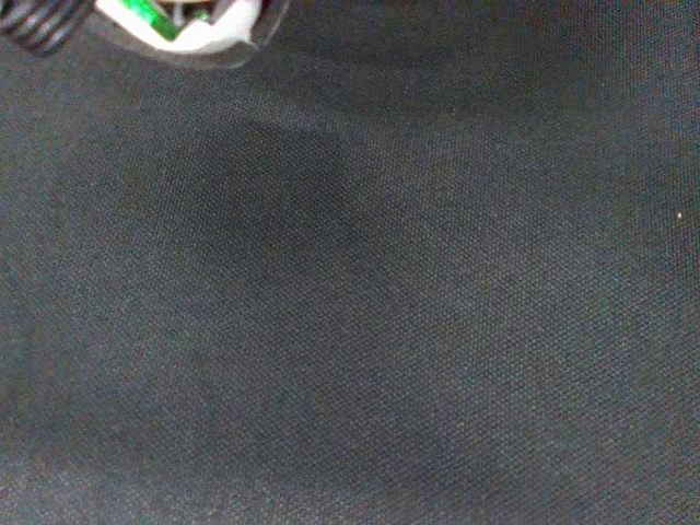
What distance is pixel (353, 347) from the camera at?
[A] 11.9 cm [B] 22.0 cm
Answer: A
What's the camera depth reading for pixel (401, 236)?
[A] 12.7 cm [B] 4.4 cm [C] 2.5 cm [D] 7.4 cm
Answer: A
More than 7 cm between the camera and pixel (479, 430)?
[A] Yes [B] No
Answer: A
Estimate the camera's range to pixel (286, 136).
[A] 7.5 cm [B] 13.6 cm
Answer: B
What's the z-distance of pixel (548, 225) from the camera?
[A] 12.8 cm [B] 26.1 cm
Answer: A
